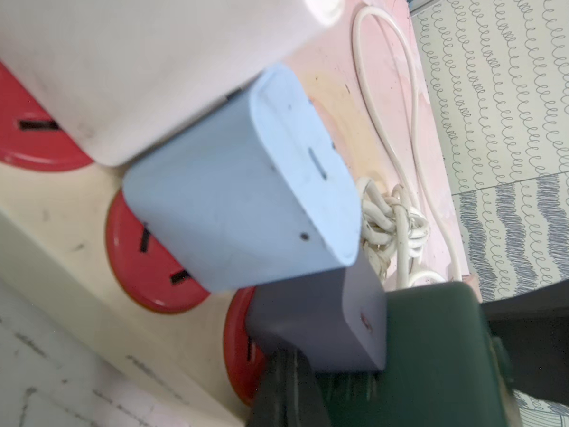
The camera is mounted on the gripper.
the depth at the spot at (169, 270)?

0.082 meters

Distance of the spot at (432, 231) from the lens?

0.390 meters

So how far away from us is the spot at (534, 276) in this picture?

0.529 meters

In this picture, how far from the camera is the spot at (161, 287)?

0.079 meters

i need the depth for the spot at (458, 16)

0.544 meters

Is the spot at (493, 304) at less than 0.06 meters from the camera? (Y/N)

N

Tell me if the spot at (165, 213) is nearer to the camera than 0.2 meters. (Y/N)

Y

